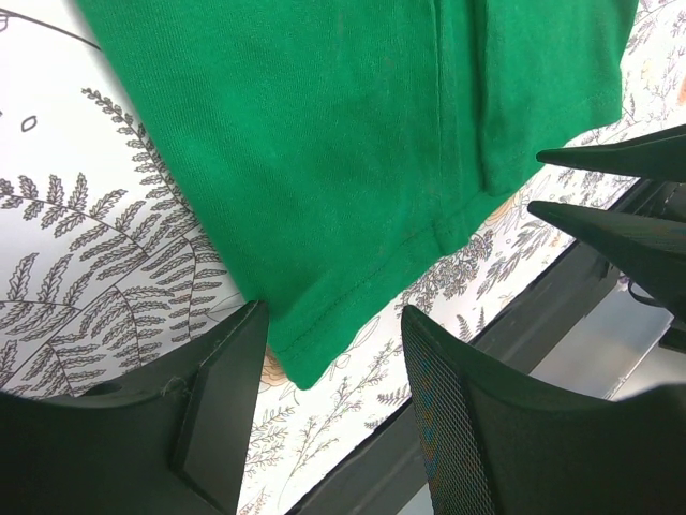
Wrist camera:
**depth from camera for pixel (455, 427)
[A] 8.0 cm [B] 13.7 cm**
A

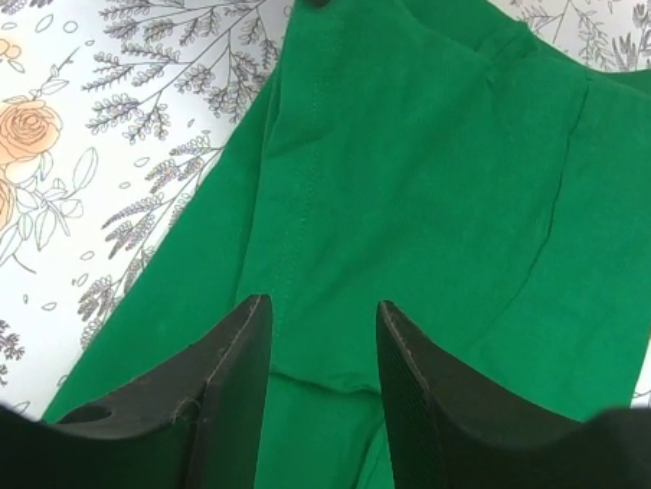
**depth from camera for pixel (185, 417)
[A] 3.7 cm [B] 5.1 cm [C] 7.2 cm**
C

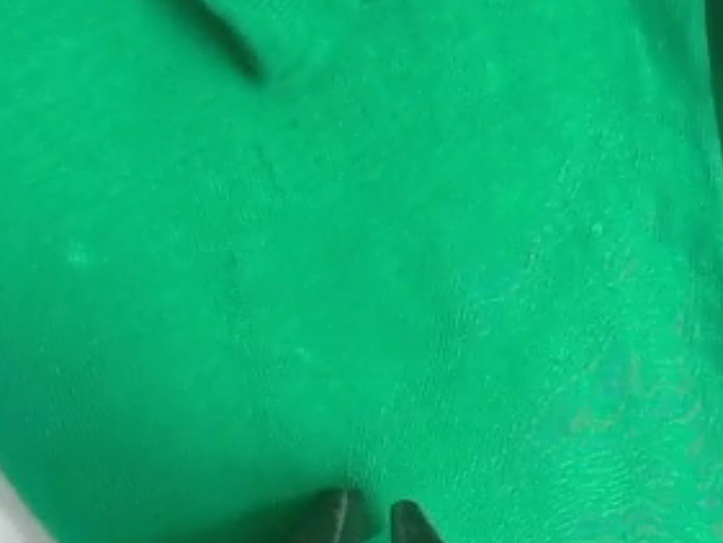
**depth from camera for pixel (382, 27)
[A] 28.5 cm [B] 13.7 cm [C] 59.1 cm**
B

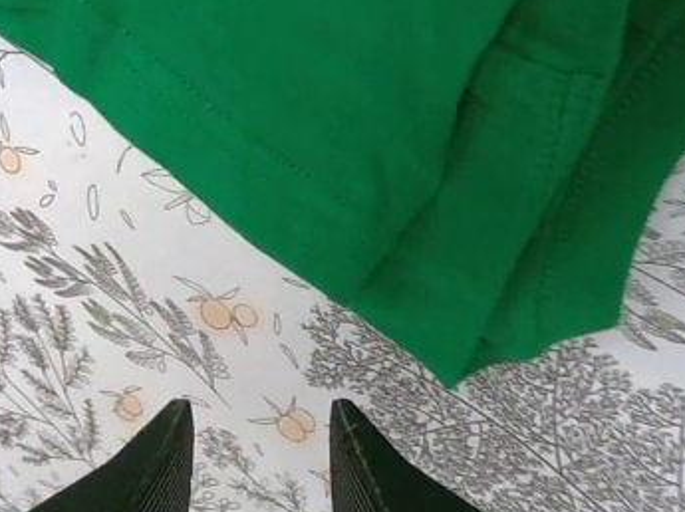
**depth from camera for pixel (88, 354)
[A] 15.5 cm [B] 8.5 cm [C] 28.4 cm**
C

